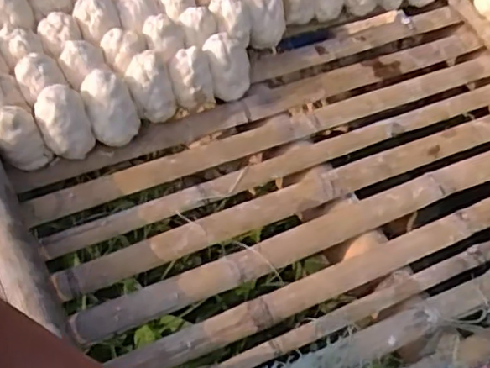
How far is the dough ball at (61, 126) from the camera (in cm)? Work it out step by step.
Edge pixels: (49, 85), (77, 159)
Actual size ≈ 10.9 cm
Size in pixels = sqrt((77 - 49)^2 + (159 - 85)^2) = 79 px
Focal length ≈ 590 px
Distance = focal length * actual size / size in pixels = 590 * 10.9 / 79 = 81.4 cm
